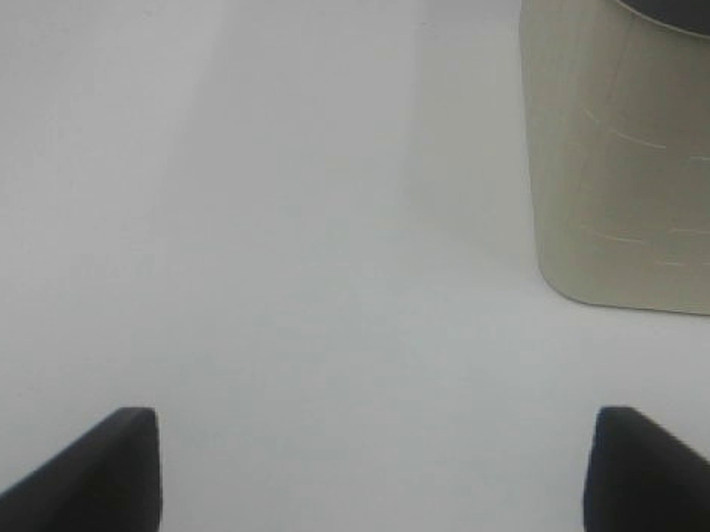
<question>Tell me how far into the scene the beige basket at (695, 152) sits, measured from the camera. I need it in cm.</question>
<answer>33.4</answer>
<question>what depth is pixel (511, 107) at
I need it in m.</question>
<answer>0.564</answer>
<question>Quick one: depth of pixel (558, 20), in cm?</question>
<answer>42.2</answer>
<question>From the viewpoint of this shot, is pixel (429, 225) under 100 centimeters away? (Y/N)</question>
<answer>Y</answer>
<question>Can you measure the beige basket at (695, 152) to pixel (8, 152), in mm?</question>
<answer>416</answer>
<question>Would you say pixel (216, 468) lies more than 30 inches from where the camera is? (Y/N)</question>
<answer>N</answer>
